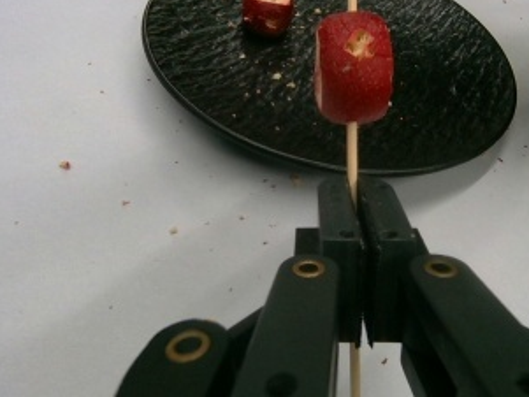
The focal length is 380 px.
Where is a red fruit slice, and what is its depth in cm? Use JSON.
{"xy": [352, 34], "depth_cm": 7.9}
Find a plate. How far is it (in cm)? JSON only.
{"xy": [236, 76], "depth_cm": 19.3}
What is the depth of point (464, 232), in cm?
17.4
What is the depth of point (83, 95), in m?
0.185
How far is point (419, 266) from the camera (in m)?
0.071
